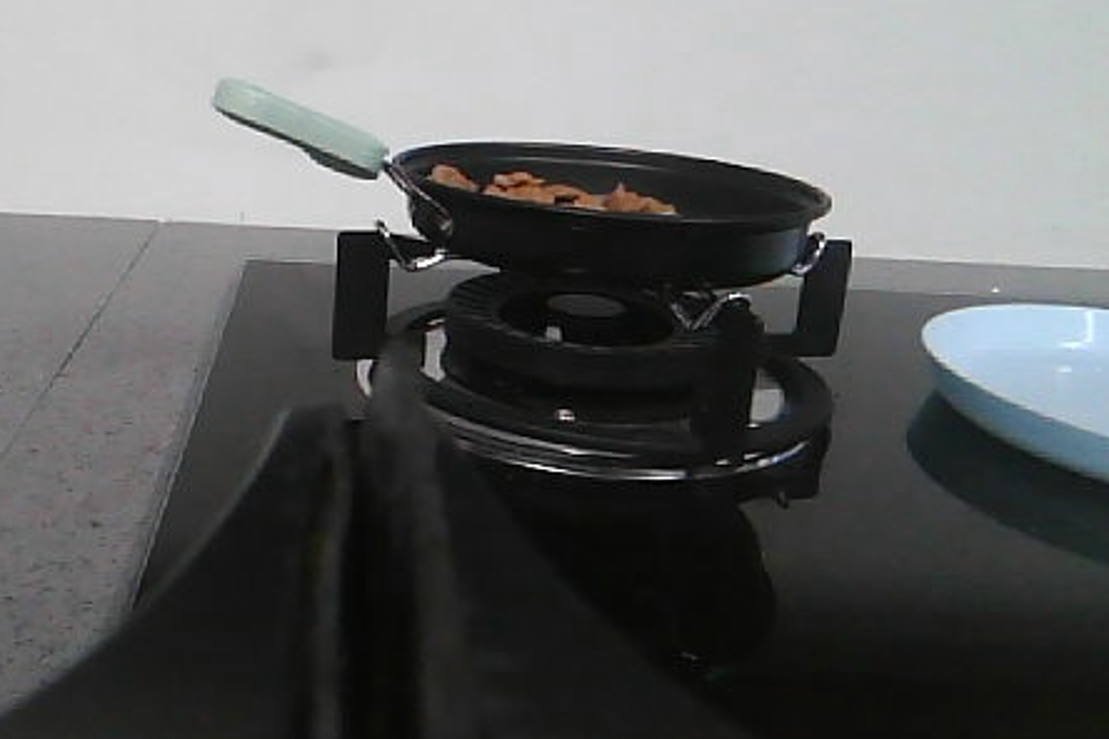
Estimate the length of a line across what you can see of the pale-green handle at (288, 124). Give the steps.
Physical size ≈ 6.3 cm
Edges: (216, 92), (385, 167)
Apparent size = √((385 - 216)² + (167 - 92)²) = 185 px
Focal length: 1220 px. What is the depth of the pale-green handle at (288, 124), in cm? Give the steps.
Distance from the camera = focal length · physical size / apparent size = 1220 · 6.3 / 185 = 41.5 cm
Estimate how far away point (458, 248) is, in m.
0.432
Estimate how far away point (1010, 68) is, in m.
0.739
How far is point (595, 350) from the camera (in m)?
0.431
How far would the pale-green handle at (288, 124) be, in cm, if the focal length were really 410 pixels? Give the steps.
Distance from the camera = focal length · physical size / apparent size = 410 · 6.3 / 185 = 14.0 cm
